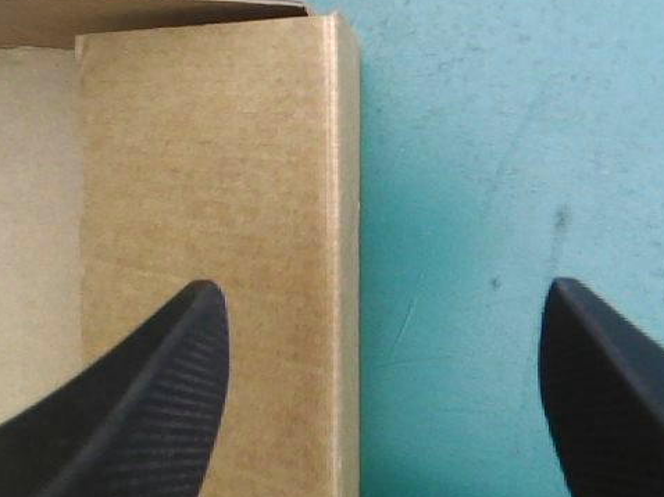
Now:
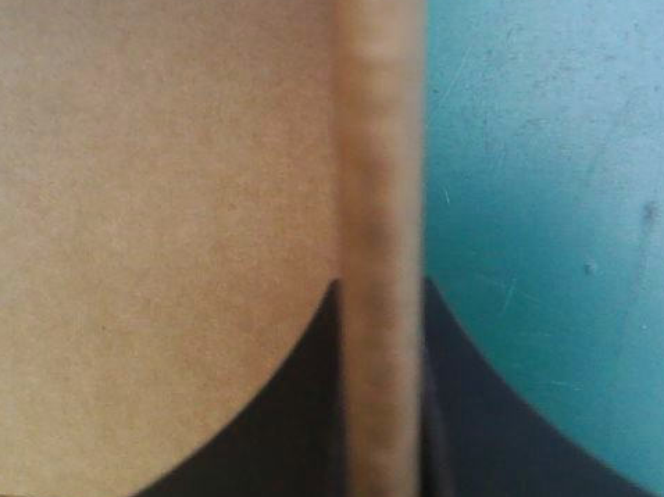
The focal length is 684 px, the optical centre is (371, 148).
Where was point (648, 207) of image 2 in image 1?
[560, 213]
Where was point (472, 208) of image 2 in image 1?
[366, 216]
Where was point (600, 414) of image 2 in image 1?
[506, 437]
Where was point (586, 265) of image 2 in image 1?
[494, 279]
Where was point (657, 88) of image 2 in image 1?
[575, 76]
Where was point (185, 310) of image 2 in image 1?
out of view
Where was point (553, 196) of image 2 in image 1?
[459, 201]
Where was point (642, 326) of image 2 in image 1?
hidden
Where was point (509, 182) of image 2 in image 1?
[408, 184]
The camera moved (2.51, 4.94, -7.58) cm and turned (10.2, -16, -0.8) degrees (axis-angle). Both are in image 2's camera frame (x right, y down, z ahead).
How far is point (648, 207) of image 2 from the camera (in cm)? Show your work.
Match in image 1: (560, 213)
Lens distortion: small
With the camera's turn undone = (560, 213) rotated by (-10.2, 16, 0.8) degrees = (800, 362)
Parallax in y = 362 - 207 = 155 px
Pixels from centre = 362 - 148 = 214 px
Depth = (focal length · move down - pixels from centre · move ahead) / parallax = (684 · 4.94 - 214 · (-7.58)) / 155 = (3378.96 - (-1622.12)) / 155 = 5001.08 / 155 = 32.3 cm
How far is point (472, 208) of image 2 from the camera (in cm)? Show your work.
Match in image 1: (366, 216)
Lens distortion: small
With the camera's turn undone = (366, 216) rotated by (-10.2, 16, 0.8) degrees = (564, 350)
Parallax in y = 350 - 208 = 142 px
Pixels from centre = 350 - 148 = 202 px
Depth = (focal length · move down - pixels from centre · move ahead) / parallax = (684 · 4.94 - 202 · (-7.58)) / 142 = (3378.96 - (-1531.16)) / 142 = 4910.12 / 142 = 34.6 cm
